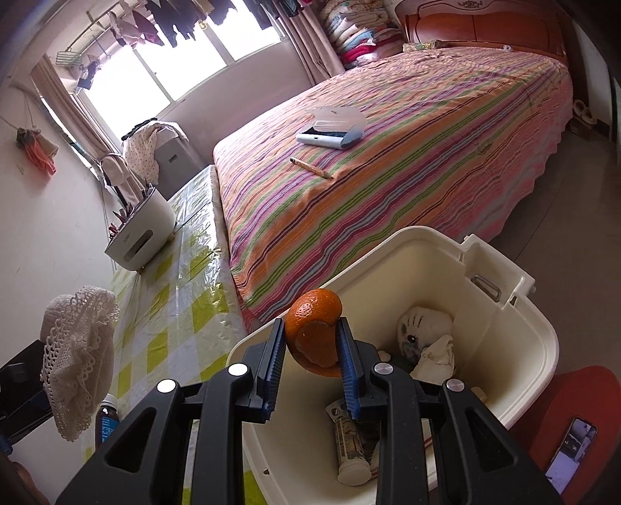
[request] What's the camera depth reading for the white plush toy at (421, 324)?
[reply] about 24.0cm
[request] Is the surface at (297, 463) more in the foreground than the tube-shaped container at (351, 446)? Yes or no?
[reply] yes
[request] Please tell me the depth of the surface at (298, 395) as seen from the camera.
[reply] about 23.5cm
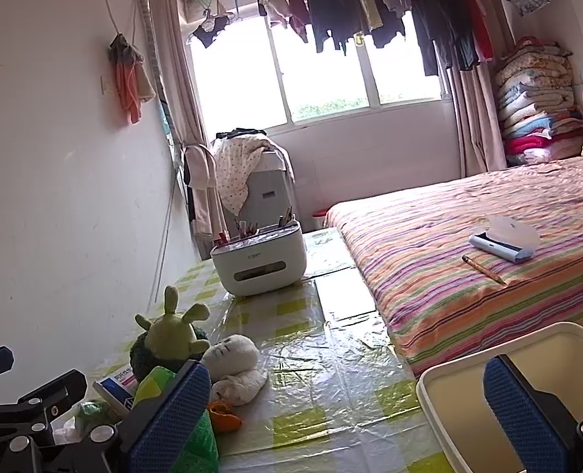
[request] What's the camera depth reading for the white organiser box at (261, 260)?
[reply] about 71.4cm
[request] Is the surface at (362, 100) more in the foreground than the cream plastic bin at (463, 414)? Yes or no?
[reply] no
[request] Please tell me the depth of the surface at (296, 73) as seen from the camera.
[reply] about 284.5cm
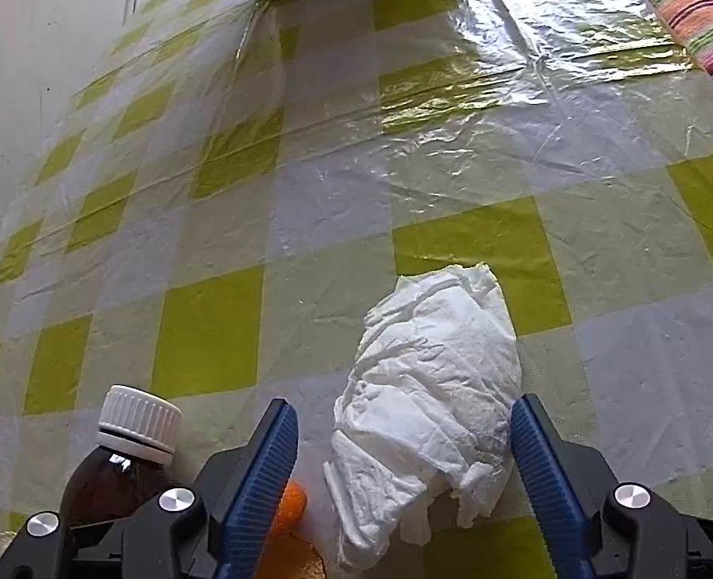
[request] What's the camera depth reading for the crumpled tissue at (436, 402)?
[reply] about 11.7cm
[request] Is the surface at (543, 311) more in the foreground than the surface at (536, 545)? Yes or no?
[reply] no
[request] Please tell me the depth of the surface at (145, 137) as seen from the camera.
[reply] about 31.9cm
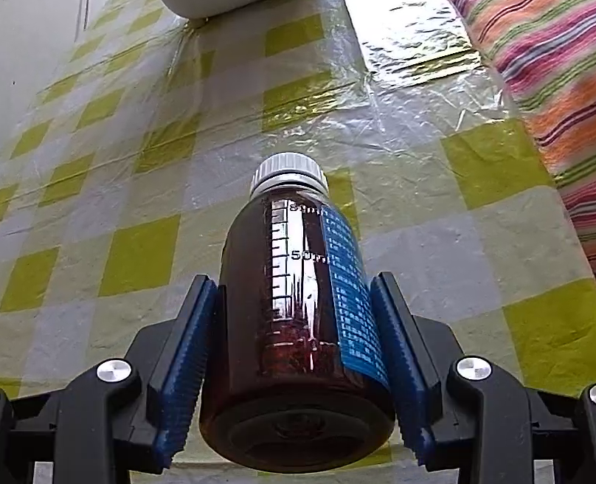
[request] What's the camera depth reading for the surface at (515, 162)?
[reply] about 22.3cm
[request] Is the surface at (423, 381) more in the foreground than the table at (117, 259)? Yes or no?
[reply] yes
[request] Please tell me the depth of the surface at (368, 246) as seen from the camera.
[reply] about 22.8cm
